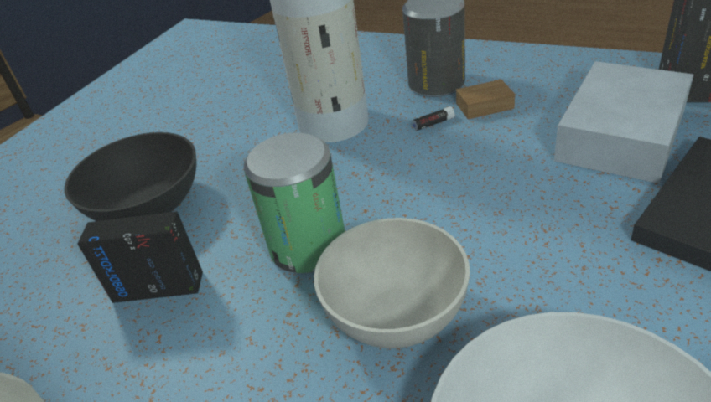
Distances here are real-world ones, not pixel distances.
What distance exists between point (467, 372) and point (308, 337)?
14.0 cm

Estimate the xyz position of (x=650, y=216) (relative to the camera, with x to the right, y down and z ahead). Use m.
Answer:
(0.255, 0.013, 0.510)

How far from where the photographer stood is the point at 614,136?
1.849ft

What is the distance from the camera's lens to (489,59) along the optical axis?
2.641 ft

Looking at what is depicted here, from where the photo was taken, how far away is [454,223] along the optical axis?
22.21 inches

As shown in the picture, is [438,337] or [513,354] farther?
[438,337]

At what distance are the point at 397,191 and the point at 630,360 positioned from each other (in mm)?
283

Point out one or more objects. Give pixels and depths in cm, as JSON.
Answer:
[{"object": "bowl", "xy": [133, 177], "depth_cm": 67.1}, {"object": "battery", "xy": [433, 118], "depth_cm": 68.9}, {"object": "block", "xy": [485, 99], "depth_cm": 69.0}, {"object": "can", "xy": [434, 46], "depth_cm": 69.9}]

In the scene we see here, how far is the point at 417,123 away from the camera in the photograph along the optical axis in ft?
2.243

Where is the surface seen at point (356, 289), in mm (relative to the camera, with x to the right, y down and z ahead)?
(1, 75, 501)

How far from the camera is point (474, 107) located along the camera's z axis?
690 mm

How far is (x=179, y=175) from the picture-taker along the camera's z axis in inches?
26.03

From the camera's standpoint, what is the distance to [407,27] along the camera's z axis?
2.316 ft

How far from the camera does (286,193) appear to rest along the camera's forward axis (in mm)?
473

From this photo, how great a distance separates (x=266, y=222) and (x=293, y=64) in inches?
8.62

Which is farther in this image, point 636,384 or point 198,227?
point 198,227

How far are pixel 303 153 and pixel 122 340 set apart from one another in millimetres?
223

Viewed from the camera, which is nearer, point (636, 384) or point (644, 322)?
point (636, 384)
